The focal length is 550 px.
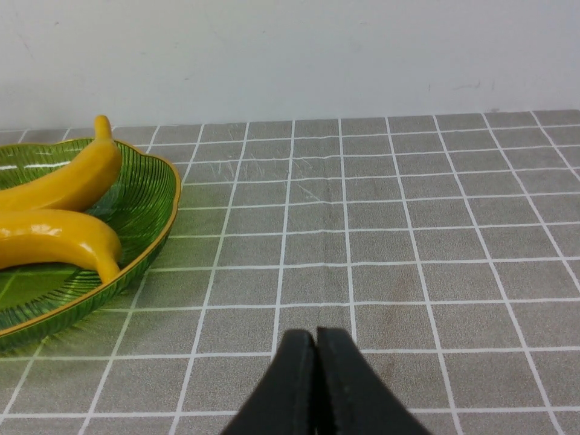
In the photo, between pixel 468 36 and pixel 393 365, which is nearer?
pixel 393 365

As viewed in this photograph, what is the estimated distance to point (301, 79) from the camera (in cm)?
56.0

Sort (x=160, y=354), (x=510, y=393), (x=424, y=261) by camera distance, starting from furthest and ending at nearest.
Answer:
(x=424, y=261) → (x=160, y=354) → (x=510, y=393)

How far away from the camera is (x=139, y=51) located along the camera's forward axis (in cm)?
55.1

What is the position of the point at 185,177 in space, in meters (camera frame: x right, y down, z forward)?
(-0.094, -0.036, 0.498)

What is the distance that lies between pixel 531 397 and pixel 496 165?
24.7 centimetres

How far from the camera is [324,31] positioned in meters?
0.53

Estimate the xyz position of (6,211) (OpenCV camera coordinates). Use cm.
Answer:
(-20.5, -0.4, 40.2)

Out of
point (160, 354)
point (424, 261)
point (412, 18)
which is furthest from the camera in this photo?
point (412, 18)

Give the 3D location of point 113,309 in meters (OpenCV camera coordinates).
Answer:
(-0.114, 0.060, 0.357)

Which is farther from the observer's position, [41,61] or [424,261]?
[41,61]

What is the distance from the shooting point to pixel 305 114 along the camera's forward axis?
584 millimetres

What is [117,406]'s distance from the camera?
29.2 centimetres

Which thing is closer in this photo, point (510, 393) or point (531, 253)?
point (510, 393)

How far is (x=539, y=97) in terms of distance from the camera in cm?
56.0

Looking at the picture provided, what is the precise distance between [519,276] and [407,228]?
0.09 metres

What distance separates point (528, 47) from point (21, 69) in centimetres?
50.5

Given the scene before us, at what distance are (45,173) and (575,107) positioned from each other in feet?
1.69

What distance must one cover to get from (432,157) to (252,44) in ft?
0.68

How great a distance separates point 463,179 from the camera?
0.46 meters

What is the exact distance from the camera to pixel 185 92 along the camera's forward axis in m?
0.57

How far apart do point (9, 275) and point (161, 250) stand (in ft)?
0.35

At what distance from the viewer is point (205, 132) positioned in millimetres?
575
